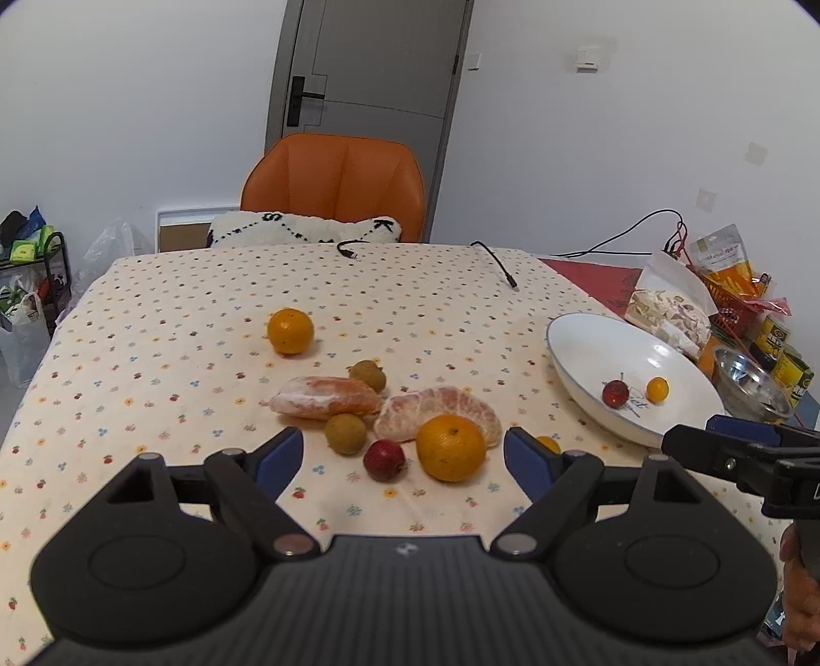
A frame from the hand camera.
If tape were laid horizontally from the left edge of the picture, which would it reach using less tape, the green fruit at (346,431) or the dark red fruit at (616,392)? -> the green fruit
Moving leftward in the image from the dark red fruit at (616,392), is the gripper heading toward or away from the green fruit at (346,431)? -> toward
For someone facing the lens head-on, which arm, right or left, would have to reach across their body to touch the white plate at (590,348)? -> right
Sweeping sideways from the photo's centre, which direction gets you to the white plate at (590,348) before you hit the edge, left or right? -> right
